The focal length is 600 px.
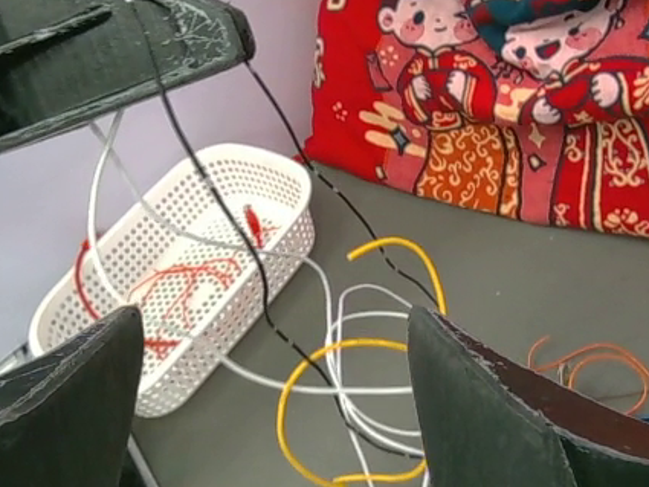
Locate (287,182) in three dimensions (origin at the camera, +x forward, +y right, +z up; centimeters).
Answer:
(73.6, -4.6, 7.5)

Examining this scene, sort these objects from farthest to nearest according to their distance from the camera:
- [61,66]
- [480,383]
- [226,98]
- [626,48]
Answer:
[226,98] > [626,48] > [61,66] > [480,383]

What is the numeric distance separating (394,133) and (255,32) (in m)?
0.240

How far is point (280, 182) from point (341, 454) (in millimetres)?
344

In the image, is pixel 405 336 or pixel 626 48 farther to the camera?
pixel 405 336

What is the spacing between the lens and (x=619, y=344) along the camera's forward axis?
0.531 m

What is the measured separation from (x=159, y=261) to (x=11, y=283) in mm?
190

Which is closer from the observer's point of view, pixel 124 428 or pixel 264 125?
pixel 124 428

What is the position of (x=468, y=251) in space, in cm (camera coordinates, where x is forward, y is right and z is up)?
(65.3, 15.3, -0.8)

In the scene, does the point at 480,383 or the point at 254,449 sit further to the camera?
the point at 254,449

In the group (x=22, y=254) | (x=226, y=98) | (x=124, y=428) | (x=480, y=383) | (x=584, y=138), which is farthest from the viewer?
(x=226, y=98)

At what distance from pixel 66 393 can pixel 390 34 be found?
2.136 ft

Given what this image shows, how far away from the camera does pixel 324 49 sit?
773 mm

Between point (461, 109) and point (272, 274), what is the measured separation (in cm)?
26.8

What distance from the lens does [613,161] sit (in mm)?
559

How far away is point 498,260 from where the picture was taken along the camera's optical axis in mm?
631

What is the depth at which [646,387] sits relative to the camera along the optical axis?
1.645 ft

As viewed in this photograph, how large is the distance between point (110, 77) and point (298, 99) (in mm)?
744

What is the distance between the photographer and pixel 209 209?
32.72 inches

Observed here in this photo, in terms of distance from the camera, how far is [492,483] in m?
0.090

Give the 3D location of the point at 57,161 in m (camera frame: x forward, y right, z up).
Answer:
(0.711, -0.327, 0.101)

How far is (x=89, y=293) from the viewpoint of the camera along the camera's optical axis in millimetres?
740

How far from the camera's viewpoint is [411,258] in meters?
0.673
